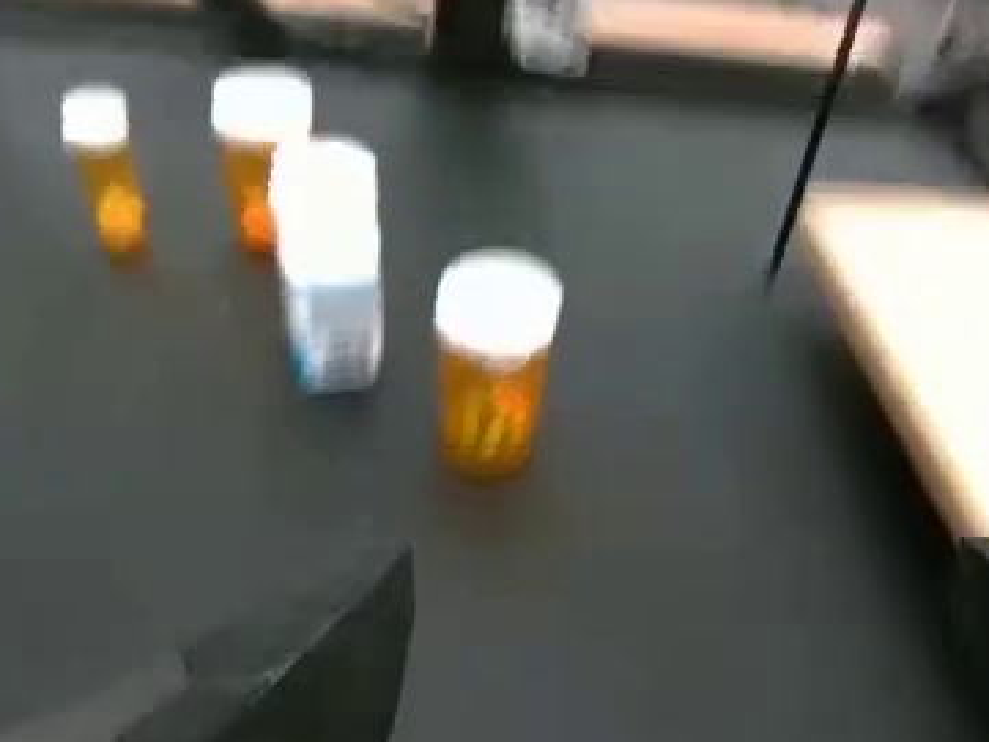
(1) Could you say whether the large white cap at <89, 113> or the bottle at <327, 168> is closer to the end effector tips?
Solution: The bottle
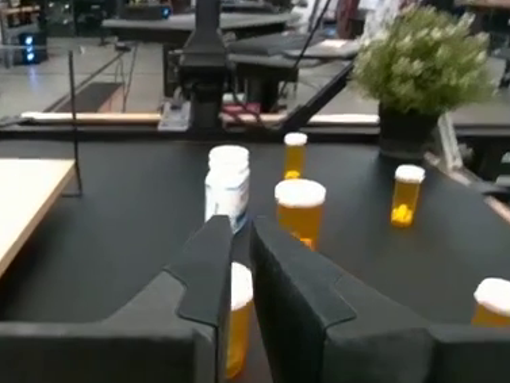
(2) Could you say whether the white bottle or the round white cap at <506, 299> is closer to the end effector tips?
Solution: The round white cap
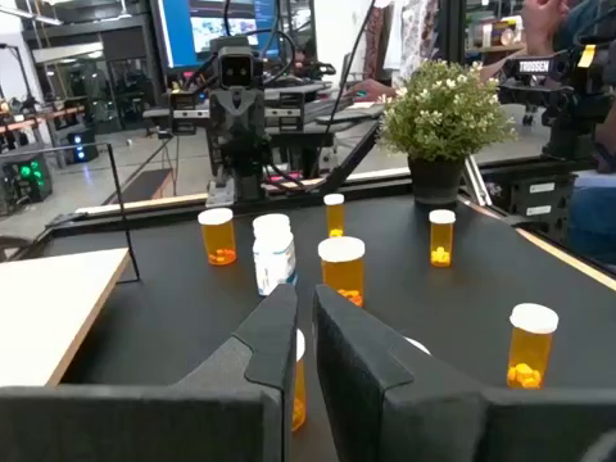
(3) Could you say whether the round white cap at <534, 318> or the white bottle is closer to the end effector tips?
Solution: The round white cap
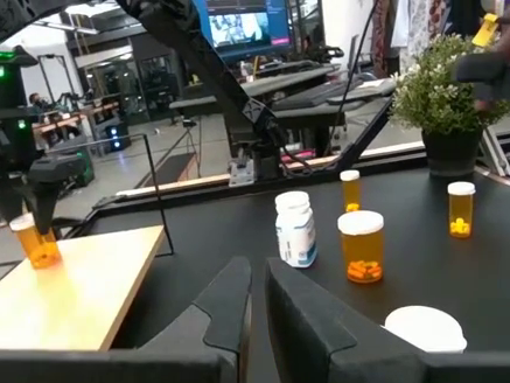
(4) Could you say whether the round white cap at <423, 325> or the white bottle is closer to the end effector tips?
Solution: The round white cap
